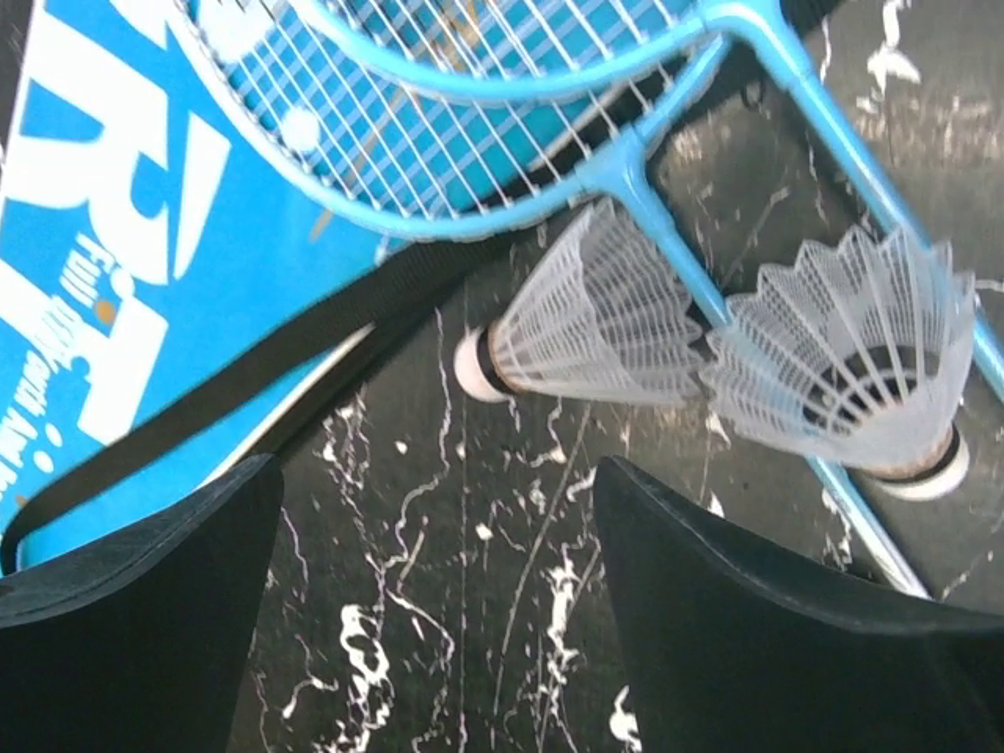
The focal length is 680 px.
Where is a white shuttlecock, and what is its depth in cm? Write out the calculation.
Pixel: (592, 333)
Opposite edges: (577, 397), (580, 214)
Size in pixels = sqrt((580 - 577)^2 + (397 - 214)^2) = 183 px
Real size: about 5.3 cm
Depth = focal length * real size / size in pixels = 680 * 5.3 / 183 = 19.7 cm
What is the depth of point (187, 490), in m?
0.327
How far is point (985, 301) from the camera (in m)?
0.191
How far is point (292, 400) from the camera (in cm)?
28.2
